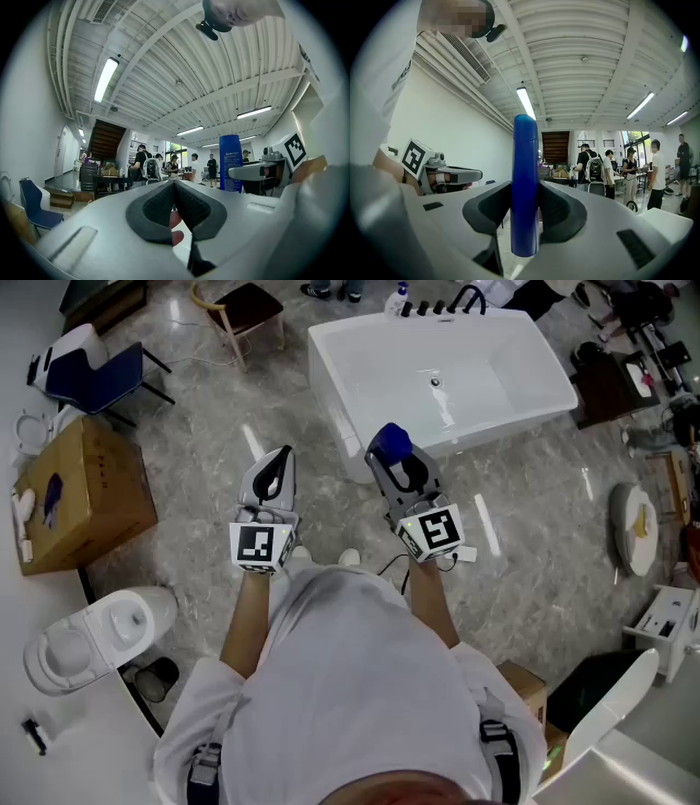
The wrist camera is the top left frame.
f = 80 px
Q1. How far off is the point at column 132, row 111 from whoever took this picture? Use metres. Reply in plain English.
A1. Measured from the camera, the point at column 132, row 111 is 2.386 m away.

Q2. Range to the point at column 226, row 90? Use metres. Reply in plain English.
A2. From where the picture was taken, the point at column 226, row 90 is about 1.581 m away.

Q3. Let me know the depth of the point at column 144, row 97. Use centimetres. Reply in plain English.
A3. Seen from the camera, the point at column 144, row 97 lies at a depth of 189.5 cm.

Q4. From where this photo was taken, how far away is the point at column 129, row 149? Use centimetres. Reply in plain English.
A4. The point at column 129, row 149 sits 293.2 cm from the camera.

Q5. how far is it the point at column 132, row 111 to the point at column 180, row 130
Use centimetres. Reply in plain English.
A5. Measured in 3D, the distance from the point at column 132, row 111 to the point at column 180, row 130 is 230.2 cm.

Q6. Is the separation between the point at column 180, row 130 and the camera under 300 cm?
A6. no

